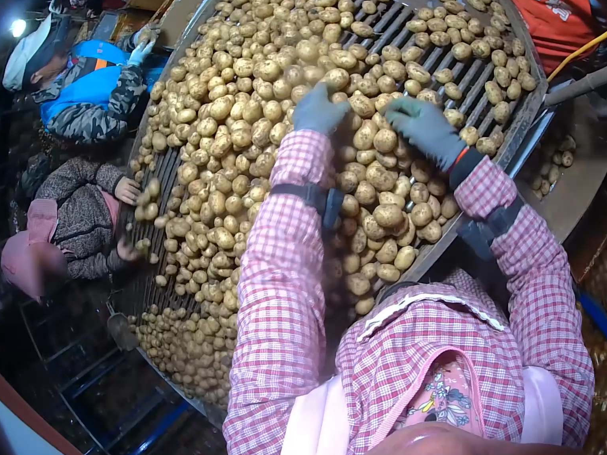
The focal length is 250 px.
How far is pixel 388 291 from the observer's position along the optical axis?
1.626 ft

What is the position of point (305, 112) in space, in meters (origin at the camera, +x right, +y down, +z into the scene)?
(0.002, -0.205, 0.400)

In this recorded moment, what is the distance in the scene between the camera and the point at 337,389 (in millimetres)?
216

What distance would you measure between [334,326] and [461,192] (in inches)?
17.20

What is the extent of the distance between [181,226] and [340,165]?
0.506m

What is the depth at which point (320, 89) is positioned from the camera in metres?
0.411

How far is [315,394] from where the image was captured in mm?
199

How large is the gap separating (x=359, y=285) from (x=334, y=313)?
11.3cm

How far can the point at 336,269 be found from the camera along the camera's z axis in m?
0.527

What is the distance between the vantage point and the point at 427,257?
0.478 meters

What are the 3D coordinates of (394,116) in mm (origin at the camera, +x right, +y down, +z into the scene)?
(142, -176, 337)

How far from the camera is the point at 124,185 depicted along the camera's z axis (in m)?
0.778

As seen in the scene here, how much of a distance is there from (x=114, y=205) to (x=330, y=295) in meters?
1.010

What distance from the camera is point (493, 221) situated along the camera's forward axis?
26.3 centimetres

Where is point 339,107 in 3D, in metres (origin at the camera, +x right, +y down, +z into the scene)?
(0.063, -0.218, 0.399)

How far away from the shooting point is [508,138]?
367mm
